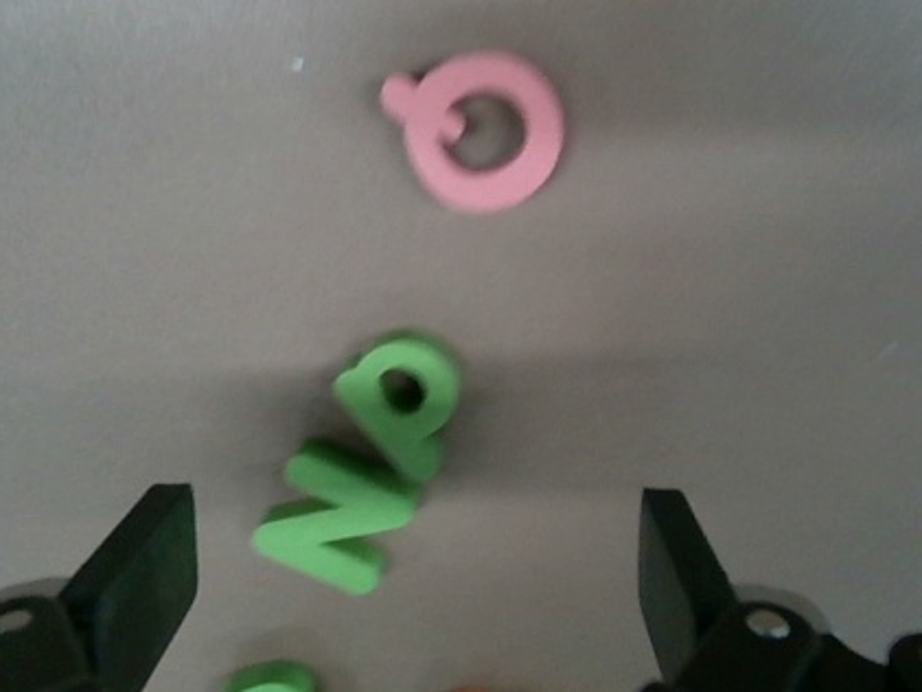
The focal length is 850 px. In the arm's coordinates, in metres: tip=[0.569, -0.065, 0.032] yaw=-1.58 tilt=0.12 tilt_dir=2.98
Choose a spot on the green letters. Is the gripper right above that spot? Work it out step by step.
Green letters: at (373, 511)
Going straight down, the gripper lands at: (426, 463)
Error right in the image ≈ -0.013 m
Error up in the image ≈ -0.012 m
Image right, in the arm's axes = (cos(yaw), sin(yaw)) = (cos(-1.58), sin(-1.58)) = (-0.009, -1.000)
Image up, in the arm's axes = (-sin(yaw), cos(yaw)) = (1.000, -0.009)
Move = error right × image right + error up × image up = -0.013 × (-0.009, -1.000) + (-0.012) × (1.000, -0.009) = (-0.012, 0.013) m
Target = tip + move = (0.569, -0.065) + (-0.012, 0.013) = (0.557, -0.052) m
Length of the move = √((-0.012)² + 0.013²) = 0.018 m
Lined up (within 0.02 m)? 0.018 < 0.02, so yes
